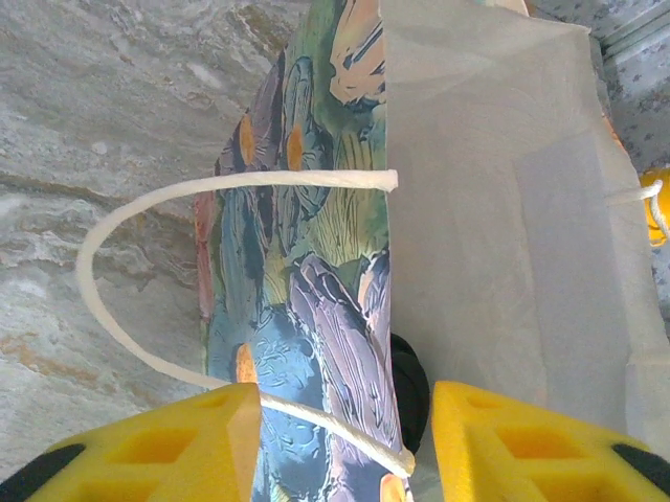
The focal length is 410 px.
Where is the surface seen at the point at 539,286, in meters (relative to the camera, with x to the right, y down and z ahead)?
(0.096, 0.017, 0.196)

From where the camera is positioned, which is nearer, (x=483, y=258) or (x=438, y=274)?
(x=483, y=258)

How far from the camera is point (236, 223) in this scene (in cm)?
23.8

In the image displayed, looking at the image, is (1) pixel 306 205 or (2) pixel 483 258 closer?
(1) pixel 306 205

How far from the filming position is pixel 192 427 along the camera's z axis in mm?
70

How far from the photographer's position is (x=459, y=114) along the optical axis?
223 mm

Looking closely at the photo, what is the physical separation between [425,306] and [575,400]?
0.348 feet

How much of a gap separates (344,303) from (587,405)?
0.401ft

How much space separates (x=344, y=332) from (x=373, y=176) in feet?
0.173

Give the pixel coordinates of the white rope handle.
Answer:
[314,180]

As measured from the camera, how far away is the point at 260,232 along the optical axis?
203 mm

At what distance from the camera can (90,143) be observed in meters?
0.316

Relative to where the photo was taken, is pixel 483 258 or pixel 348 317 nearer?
pixel 348 317

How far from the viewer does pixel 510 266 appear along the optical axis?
21.2 cm

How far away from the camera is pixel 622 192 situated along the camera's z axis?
0.168m

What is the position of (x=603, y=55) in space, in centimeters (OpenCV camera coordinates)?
(50.8, -37.8, 78.3)

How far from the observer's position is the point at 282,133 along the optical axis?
16.6 cm

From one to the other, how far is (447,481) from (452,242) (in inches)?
7.06
